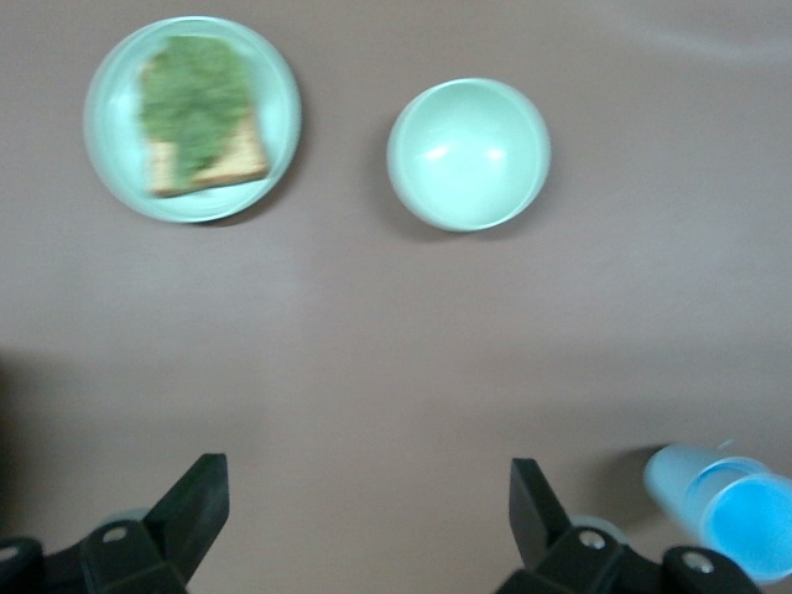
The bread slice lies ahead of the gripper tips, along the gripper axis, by 0.311 metres.
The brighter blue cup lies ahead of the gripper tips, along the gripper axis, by 0.230 metres.
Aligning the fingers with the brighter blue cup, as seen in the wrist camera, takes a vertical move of 0.127 metres down.
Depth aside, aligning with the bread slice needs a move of 0.141 metres left and 0.171 metres up.
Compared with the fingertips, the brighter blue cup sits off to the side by 0.288 metres right.
